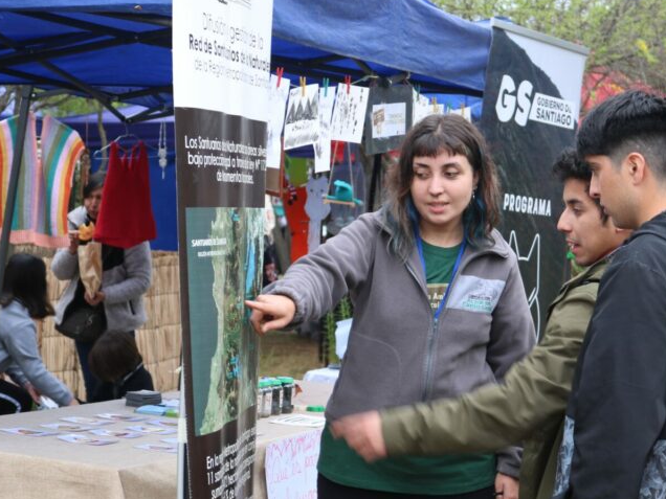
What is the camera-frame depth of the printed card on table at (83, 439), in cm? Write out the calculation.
Opposite edges: (59, 435), (118, 442)
Real size across the view: about 18.8 cm
Size in pixels = sqrt((118 - 59)^2 + (442 - 435)^2) = 59 px
Focal length: about 1180 px
Distance from the camera = focal length * real size / size in pixels = 1180 * 18.8 / 59 = 376.0 cm
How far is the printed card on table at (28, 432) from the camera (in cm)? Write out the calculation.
Opposite edges: (1, 429), (54, 434)
Real size across the view: about 17.0 cm
Size in pixels = sqrt((54 - 1)^2 + (434 - 429)^2) = 53 px
Distance from the camera = focal length * real size / size in pixels = 1180 * 17.0 / 53 = 378.5 cm
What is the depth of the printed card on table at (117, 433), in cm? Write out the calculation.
Opposite edges: (93, 433), (144, 433)
Real size across the view: about 16.8 cm
Size in pixels = 144 - 93 = 51 px
Distance from the camera = focal length * real size / size in pixels = 1180 * 16.8 / 51 = 388.7 cm
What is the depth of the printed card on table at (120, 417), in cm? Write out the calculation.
Opposite edges: (97, 416), (142, 418)
Real size across the view: about 16.2 cm
Size in pixels = sqrt((142 - 97)^2 + (418 - 416)^2) = 45 px
Distance from the camera = focal length * real size / size in pixels = 1180 * 16.2 / 45 = 424.8 cm
